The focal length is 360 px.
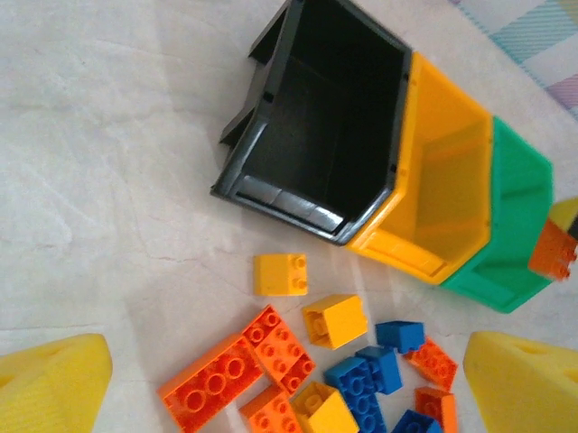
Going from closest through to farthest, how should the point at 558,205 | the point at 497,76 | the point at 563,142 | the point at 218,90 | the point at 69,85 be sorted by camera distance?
1. the point at 69,85
2. the point at 218,90
3. the point at 558,205
4. the point at 497,76
5. the point at 563,142

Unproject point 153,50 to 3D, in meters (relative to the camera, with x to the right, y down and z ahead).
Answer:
(-0.101, -0.131, 0.274)

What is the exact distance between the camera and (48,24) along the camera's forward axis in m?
0.239

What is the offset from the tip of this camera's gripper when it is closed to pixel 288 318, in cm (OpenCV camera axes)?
(0.3, 4.8, 20.0)

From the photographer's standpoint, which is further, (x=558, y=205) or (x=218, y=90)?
(x=558, y=205)

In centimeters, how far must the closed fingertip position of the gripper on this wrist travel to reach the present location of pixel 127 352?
17.9

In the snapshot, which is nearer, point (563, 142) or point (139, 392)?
point (139, 392)

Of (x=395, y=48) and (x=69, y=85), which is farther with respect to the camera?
(x=395, y=48)

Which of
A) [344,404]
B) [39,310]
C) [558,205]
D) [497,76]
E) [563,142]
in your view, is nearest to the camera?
[39,310]

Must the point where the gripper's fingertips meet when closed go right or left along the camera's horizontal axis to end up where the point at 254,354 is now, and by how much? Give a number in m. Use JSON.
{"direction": "left", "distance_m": 0.022}

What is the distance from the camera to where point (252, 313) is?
27.7 cm

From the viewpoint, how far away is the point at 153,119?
264 mm

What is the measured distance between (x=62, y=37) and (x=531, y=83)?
0.696 metres

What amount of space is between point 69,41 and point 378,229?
0.268m

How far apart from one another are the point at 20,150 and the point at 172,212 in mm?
100

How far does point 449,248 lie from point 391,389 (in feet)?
0.461

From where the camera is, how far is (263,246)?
0.292m

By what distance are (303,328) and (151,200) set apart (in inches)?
6.30

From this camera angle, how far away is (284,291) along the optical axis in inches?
10.44

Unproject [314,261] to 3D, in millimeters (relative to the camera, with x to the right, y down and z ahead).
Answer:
(27, 39, 316)

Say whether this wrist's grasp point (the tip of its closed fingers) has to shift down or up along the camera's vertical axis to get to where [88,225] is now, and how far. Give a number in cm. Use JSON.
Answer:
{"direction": "up", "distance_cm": 3.0}

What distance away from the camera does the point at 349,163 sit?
315 mm

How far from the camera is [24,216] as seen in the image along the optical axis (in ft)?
0.703

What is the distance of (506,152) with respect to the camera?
40.0cm

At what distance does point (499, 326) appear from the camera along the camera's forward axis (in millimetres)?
437

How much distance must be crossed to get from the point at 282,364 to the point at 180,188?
151mm

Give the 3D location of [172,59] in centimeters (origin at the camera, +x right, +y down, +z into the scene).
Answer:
(-8.8, -12.6, 28.0)
